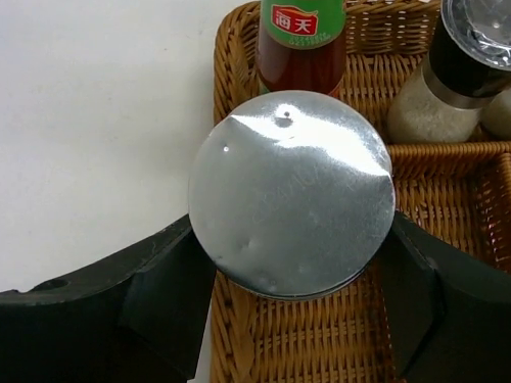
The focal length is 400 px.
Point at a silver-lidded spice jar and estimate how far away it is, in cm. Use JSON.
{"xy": [292, 194], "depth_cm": 10.5}
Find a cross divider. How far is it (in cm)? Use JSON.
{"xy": [502, 150], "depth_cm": 26.0}
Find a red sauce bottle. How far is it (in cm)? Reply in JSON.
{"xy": [303, 9], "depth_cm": 17.2}
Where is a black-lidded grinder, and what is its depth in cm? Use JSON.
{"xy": [471, 51], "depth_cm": 19.1}
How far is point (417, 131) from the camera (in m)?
0.278
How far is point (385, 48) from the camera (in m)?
0.333
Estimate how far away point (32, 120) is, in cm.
31.7
